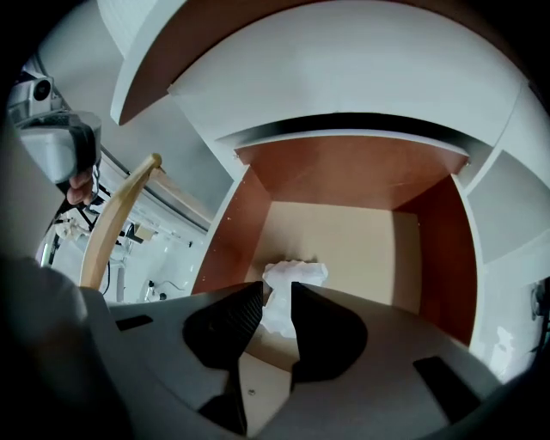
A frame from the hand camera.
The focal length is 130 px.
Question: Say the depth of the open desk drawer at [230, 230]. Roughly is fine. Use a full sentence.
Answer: The open desk drawer at [230, 230] lies at roughly 17 centimetres from the camera.

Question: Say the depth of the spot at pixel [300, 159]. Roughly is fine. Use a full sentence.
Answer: The spot at pixel [300, 159] lies at roughly 15 centimetres from the camera.

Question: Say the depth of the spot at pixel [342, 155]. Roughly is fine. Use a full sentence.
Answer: The spot at pixel [342, 155] lies at roughly 13 centimetres from the camera.

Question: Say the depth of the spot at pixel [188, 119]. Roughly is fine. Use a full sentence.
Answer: The spot at pixel [188, 119] lies at roughly 11 centimetres from the camera.

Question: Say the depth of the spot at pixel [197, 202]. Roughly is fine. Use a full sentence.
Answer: The spot at pixel [197, 202] lies at roughly 28 centimetres from the camera.

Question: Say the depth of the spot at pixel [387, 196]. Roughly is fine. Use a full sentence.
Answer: The spot at pixel [387, 196] lies at roughly 16 centimetres from the camera.

